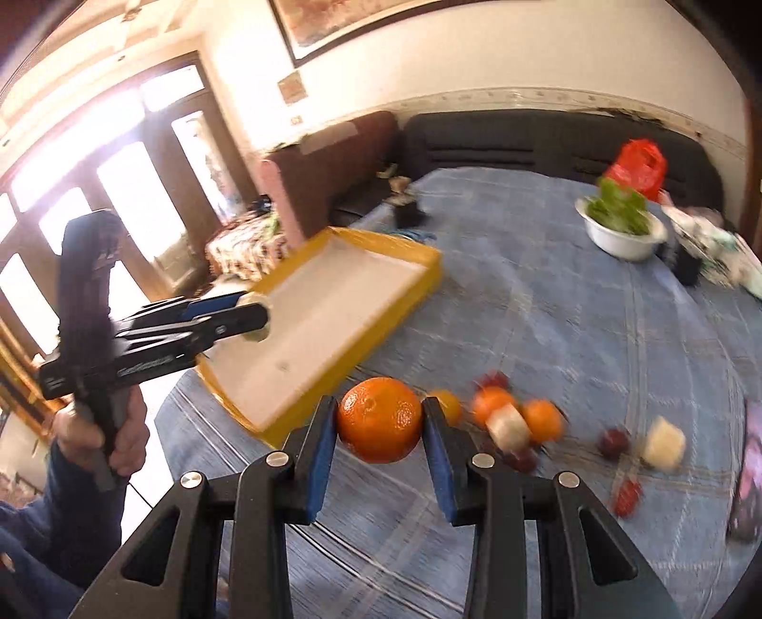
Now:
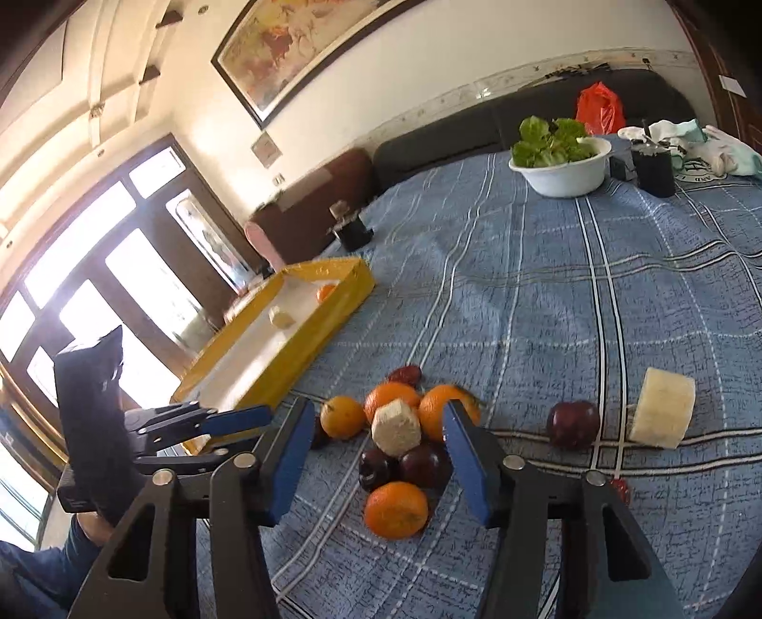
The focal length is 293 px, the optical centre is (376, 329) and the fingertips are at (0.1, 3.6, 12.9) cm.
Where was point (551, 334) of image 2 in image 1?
[601, 374]
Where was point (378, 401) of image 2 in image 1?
[493, 402]
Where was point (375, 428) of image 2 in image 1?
[496, 426]
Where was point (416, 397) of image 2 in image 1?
[516, 404]
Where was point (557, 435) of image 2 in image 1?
[609, 450]
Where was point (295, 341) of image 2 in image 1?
[377, 319]
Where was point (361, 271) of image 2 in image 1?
[439, 263]
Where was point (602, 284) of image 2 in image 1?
[636, 346]
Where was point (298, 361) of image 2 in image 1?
[374, 339]
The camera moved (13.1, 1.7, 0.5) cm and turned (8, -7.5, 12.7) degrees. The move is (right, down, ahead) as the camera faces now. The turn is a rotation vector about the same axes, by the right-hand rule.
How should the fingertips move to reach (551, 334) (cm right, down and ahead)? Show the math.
Match in image 1: (601, 374)
Lens distortion: too large to triangulate
Depth by eye ≈ 18.2 cm
Right of the camera ≈ 12.5 cm
Down from the camera ≈ 0.3 cm
From the fingertips = (right, down, depth) - fingertips = (12.5, 0.3, 18.2) - (0.1, 3.6, 12.9) = (12.4, -3.3, 5.3) cm
Between the fingers? no
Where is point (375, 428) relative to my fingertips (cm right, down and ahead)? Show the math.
Match in image 1: (496, 426)
Lens distortion: too large to triangulate
Depth by eye ≈ 16.4 cm
Right of the camera ≈ -0.1 cm
Down from the camera ≈ 5.8 cm
From the fingertips = (right, down, depth) - fingertips = (-0.1, 5.8, 16.4) - (0.1, 3.6, 12.9) = (-0.2, 2.2, 3.5) cm
Between the fingers? no
